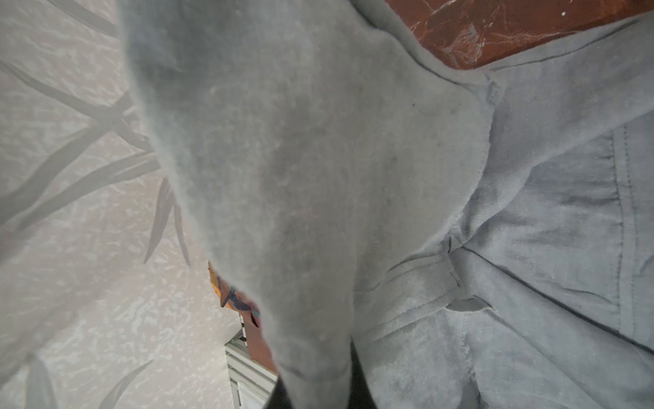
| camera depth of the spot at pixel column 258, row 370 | 43.9 centimeters |
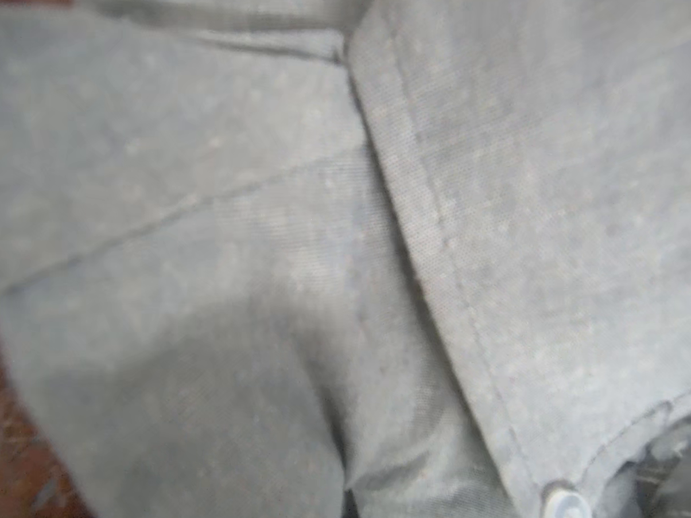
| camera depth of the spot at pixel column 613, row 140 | 7.1 centimeters |
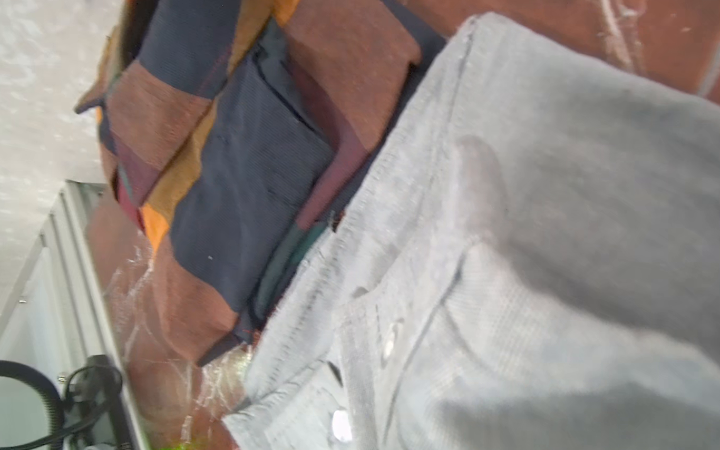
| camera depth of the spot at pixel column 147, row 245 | 32.2 centimeters |
